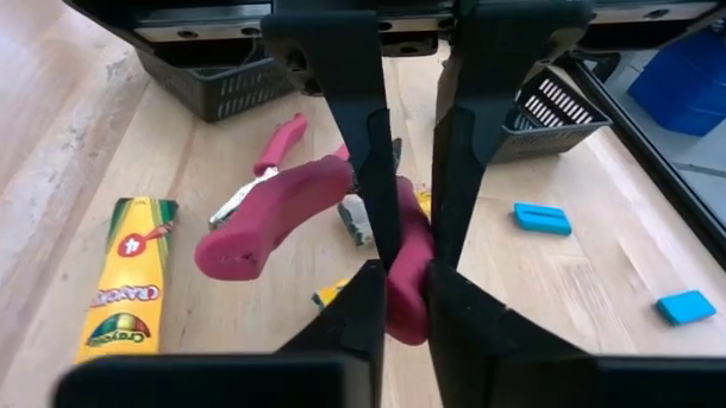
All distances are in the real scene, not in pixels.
How long would a straight line from the point at 163,333 to the point at 484,17 be? Round it.
About 8 inches
Which is farther out, the point at 599,11 or the point at 163,333?
The point at 163,333
How far away from the viewer does the point at 689,13 sit? Round it.
About 5 inches
Need depth of the point at 483,64 from the camera. Round it.
About 4 inches
Let me know the depth of the point at 484,17. Round it.
About 4 inches
